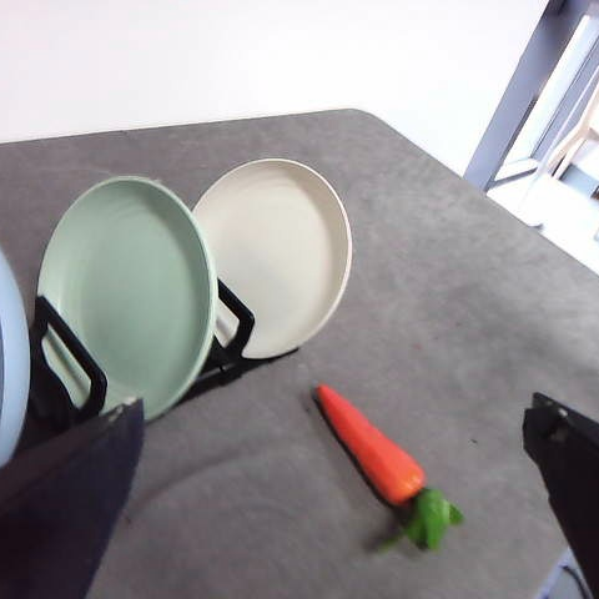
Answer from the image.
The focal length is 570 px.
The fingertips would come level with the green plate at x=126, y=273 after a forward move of 0.357 meters.
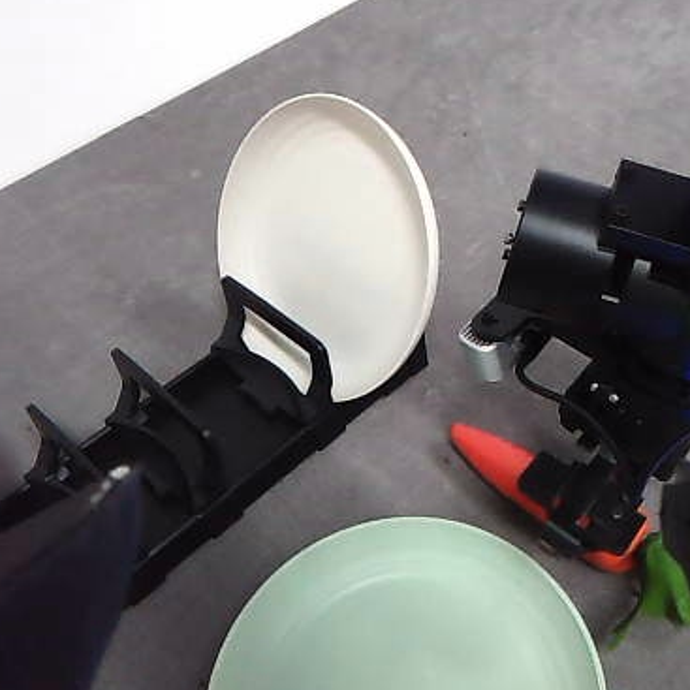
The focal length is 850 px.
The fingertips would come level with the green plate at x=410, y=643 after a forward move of 0.257 meters.
